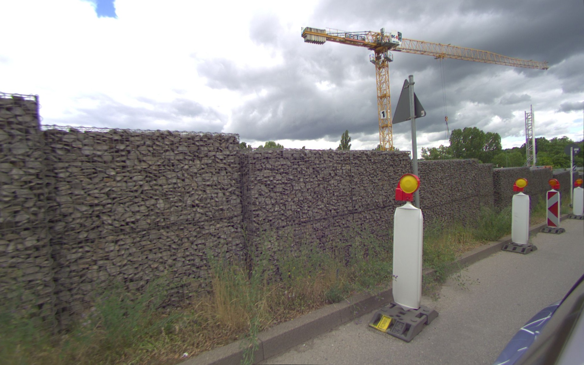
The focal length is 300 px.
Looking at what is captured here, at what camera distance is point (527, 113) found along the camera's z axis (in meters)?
29.5

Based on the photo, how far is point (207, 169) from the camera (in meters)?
3.64

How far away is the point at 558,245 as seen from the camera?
6.93 m

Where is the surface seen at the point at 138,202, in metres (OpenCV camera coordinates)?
(-1.56, 0.24, 3.15)

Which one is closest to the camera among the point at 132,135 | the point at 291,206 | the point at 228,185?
the point at 132,135

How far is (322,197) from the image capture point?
4622mm

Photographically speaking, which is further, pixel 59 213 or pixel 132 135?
pixel 132 135

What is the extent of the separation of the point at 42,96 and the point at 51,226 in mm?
1028

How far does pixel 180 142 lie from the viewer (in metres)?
3.45

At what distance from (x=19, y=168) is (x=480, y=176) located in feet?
32.6

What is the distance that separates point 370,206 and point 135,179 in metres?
3.80

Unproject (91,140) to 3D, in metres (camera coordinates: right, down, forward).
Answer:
(-1.86, -0.35, 2.85)

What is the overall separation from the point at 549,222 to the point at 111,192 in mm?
13234

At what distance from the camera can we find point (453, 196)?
7.56 meters

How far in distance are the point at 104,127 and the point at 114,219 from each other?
2.84 ft

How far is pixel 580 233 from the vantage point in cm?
842

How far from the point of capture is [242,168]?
394 cm

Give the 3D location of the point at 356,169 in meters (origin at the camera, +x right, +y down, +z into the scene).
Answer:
(1.18, -0.16, 5.18)

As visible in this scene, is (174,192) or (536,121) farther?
(536,121)

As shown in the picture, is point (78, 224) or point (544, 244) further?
point (544, 244)

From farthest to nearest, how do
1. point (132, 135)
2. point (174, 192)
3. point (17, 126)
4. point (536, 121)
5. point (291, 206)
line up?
1. point (536, 121)
2. point (291, 206)
3. point (174, 192)
4. point (132, 135)
5. point (17, 126)

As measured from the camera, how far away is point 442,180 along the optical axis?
284 inches

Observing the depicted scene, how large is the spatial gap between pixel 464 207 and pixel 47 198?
28.4 ft
